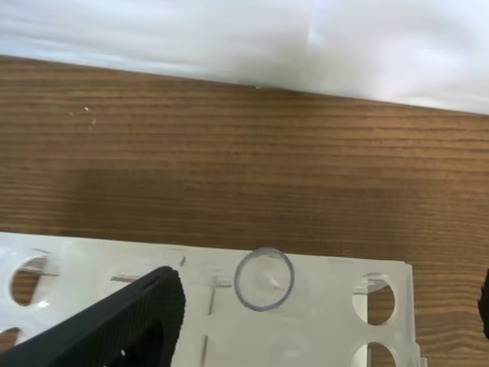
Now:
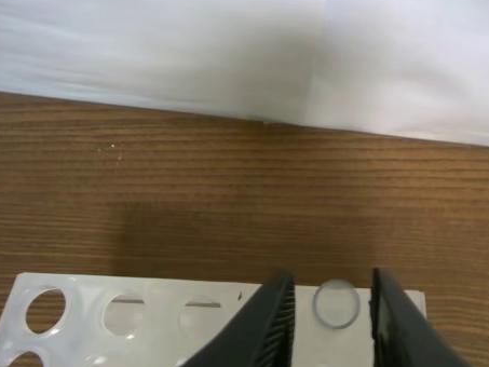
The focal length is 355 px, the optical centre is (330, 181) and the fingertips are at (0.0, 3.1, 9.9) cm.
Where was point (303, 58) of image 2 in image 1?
[299, 9]
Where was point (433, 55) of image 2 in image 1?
[442, 2]
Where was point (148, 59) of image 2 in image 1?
[122, 10]
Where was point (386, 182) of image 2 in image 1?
[391, 152]
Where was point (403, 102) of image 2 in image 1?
[408, 61]
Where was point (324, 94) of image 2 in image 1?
[322, 53]
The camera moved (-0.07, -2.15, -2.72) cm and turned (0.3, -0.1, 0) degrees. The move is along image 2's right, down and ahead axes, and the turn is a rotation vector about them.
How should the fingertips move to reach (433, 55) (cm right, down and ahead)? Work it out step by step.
Match in image 1: (442, 2)
Lens distortion: small
Without the rotation = (442, 2) rotated by (-0.3, 0.1, 0) degrees = (442, 4)
Shift in y = 4 - 55 = -51 px
Pixels from centre = 4 - 181 = -177 px
Depth = (focal length * move down - pixels from centre * move ahead) / shift = (355 * (-2.15) - (-177) * (-2.72)) / (-51) = (-763.25 - 481.44) / (-51) = -1244.69 / (-51) = 24.4 cm
Right of the camera = (x - centre x) * depth / focal length = (433 - 330) * 24.4 / 355 = 7.1 cm
Down from the camera = (y - centre y) * depth / focal length = (55 - 181) * 24.4 / 355 = -8.7 cm
Offset = (right, down, depth) - fingertips = (7.1, -8.7, 24.4) - (0.0, 3.1, 9.9) = (7.1, -11.8, 14.5) cm
Would the fingertips close on that exact spot? no
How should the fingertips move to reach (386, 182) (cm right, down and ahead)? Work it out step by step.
Match in image 1: (391, 152)
Lens distortion: small
Without the rotation = (391, 152) rotated by (-0.3, 0.1, 0) degrees = (392, 154)
Shift in y = 154 - 182 = -28 px
Pixels from centre = 154 - 181 = -27 px
Depth = (focal length * move down - pixels from centre * move ahead) / shift = (355 * (-2.15) - (-27) * (-2.72)) / (-28) = (-763.25 - 73.44) / (-28) = -836.69 / (-28) = 29.9 cm
Right of the camera = (x - centre x) * depth / focal length = (386 - 330) * 29.9 / 355 = 4.7 cm
Down from the camera = (y - centre y) * depth / focal length = (182 - 181) * 29.9 / 355 = 0.1 cm
Offset = (right, down, depth) - fingertips = (4.7, 0.1, 29.9) - (0.0, 3.1, 9.9) = (4.7, -3.0, 20.0) cm
Would the fingertips close on that exact spot? no
